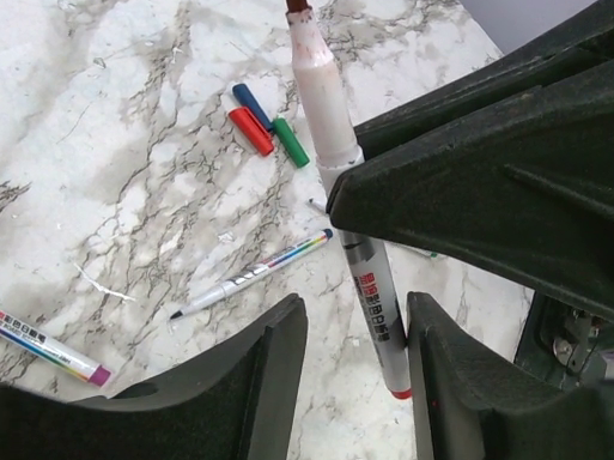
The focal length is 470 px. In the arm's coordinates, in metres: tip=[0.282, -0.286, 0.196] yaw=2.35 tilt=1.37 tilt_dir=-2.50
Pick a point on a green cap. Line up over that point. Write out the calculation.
Green cap: at (286, 137)
Spot straight below the gripper: (355, 303)
Gap right in the image ≈ 0.033 m (measured parallel to the ground, though from here the point appears left of the landing spot)
Gap up in the image ≈ 0.192 m
Image right, in the arm's axes = (cos(yaw), sin(yaw)) = (cos(2.35), sin(2.35)) = (-0.703, 0.711)
Image up, in the arm's axes = (-sin(yaw), cos(yaw)) = (-0.711, -0.703)
Move = gap right × image right + gap up × image up = 0.033 × (-0.703, 0.711) + 0.192 × (-0.711, -0.703) = (-0.160, -0.112) m
Goal = tip + move = (0.282, -0.286) + (-0.160, -0.112) = (0.122, -0.398) m
Distance to move = √((-0.160)² + (-0.112)²) = 0.195 m
Lined up already (within 0.02 m)? 0.195 ≥ 0.02, so no
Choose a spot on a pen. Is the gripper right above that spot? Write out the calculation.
Pen: at (262, 268)
Spot straight below the gripper: (355, 303)
Gap right in the image ≈ 0.029 m (measured parallel to the ground, though from here the point appears left of the landing spot)
Gap up in the image ≈ 0.082 m
Image right, in the arm's axes = (cos(yaw), sin(yaw)) = (cos(2.35), sin(2.35)) = (-0.703, 0.711)
Image up, in the arm's axes = (-sin(yaw), cos(yaw)) = (-0.711, -0.703)
Move = gap right × image right + gap up × image up = 0.029 × (-0.703, 0.711) + 0.082 × (-0.711, -0.703) = (-0.079, -0.037) m
Goal = tip + move = (0.282, -0.286) + (-0.079, -0.037) = (0.203, -0.323) m
Distance to move = √((-0.079)² + (-0.037)²) = 0.087 m
Lined up (within 0.02 m)? 0.087 ≥ 0.02, so no
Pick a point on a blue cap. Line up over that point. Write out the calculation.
Blue cap: at (244, 95)
Spot straight below the gripper: (355, 303)
Gap right in the image ≈ -0.004 m
Gap up in the image ≈ 0.215 m
Image right, in the arm's axes = (cos(yaw), sin(yaw)) = (cos(2.35), sin(2.35)) = (-0.703, 0.711)
Image up, in the arm's axes = (-sin(yaw), cos(yaw)) = (-0.711, -0.703)
Move = gap right × image right + gap up × image up = -0.004 × (-0.703, 0.711) + 0.215 × (-0.711, -0.703) = (-0.150, -0.154) m
Goal = tip + move = (0.282, -0.286) + (-0.150, -0.154) = (0.132, -0.440) m
Distance to move = √((-0.150)² + (-0.154)²) = 0.215 m
Lined up already (within 0.02 m)? 0.215 ≥ 0.02, so no
